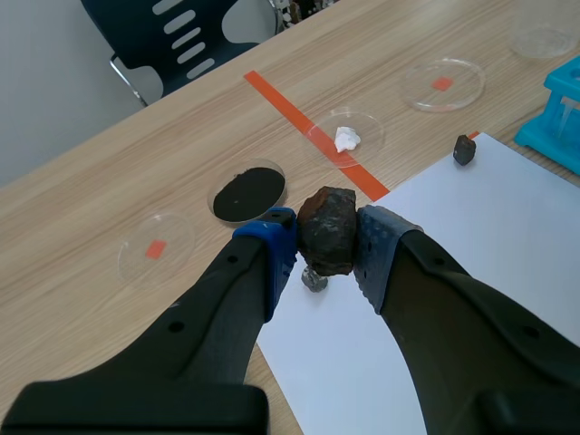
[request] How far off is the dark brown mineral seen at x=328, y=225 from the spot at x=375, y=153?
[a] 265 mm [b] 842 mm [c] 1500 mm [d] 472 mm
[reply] a
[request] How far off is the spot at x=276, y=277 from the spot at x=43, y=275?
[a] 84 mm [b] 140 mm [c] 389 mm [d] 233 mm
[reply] c
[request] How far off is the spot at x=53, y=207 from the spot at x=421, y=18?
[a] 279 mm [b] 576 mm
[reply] b
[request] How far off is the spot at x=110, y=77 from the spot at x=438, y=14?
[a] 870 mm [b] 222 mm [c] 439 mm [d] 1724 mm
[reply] a
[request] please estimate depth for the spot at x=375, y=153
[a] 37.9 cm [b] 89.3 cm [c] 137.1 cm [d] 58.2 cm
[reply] a
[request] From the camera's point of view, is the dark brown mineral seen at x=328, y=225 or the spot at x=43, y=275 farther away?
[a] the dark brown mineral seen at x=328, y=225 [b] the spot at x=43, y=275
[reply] b
